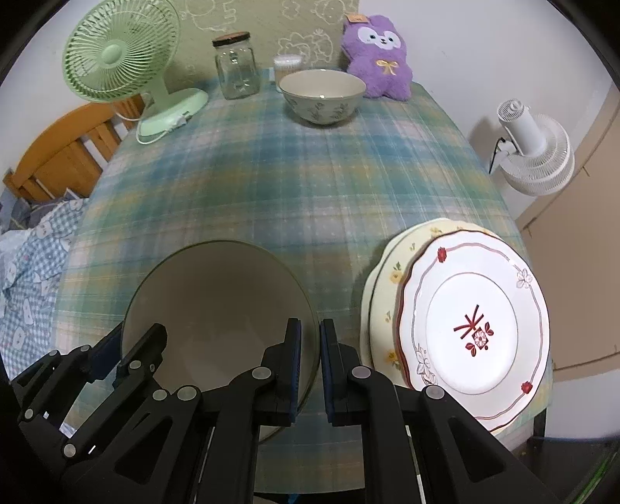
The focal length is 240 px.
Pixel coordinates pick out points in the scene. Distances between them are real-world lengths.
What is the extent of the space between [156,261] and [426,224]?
0.937 feet

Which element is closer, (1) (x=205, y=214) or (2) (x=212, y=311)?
(2) (x=212, y=311)

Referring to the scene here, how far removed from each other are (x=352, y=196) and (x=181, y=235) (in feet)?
0.66

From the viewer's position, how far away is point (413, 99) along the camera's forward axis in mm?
381

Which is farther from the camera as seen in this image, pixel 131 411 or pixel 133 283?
pixel 133 283

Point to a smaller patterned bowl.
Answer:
(322, 95)

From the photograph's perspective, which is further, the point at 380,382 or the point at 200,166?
the point at 200,166

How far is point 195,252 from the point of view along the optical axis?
0.14m

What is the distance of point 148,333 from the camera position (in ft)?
0.40

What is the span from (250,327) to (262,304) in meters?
0.02

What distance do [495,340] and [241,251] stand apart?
0.23 m

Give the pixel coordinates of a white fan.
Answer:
[531,155]

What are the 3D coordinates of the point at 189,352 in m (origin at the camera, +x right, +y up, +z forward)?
(-0.083, -0.060, 0.144)

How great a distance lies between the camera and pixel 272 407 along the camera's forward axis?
0.211 ft

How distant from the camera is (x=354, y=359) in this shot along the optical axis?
3.39 inches

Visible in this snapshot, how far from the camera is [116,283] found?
0.22 meters

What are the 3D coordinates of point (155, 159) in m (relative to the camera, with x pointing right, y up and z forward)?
(-0.257, 0.179, 0.311)

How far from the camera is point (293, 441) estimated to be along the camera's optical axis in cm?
16.3

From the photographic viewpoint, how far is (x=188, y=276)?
0.15 meters
